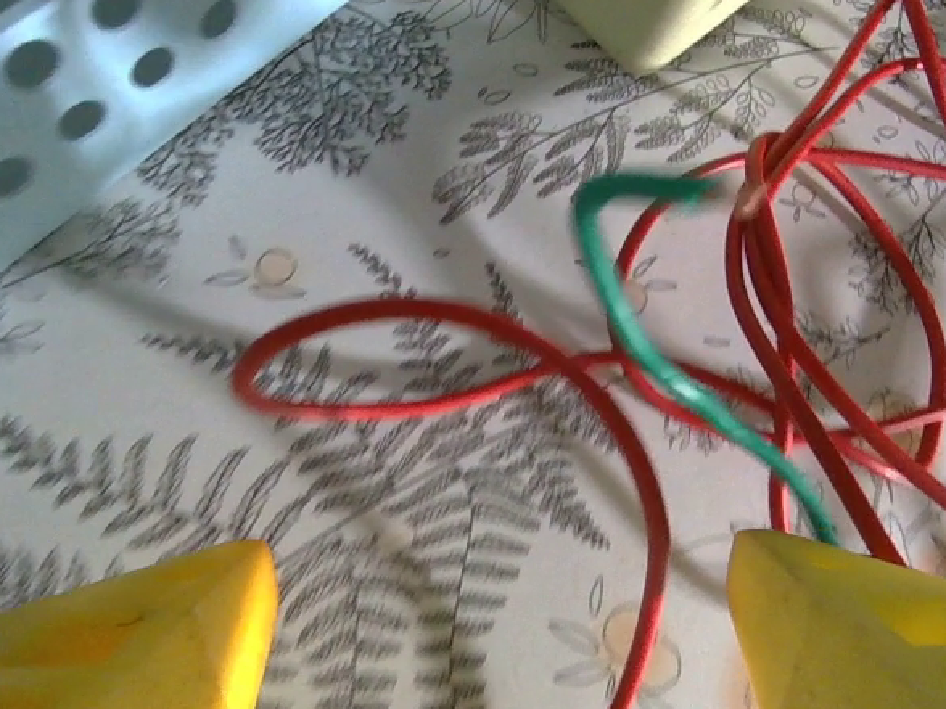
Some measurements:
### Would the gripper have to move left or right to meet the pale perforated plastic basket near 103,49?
left

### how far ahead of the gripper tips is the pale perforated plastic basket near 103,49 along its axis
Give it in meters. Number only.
0.034

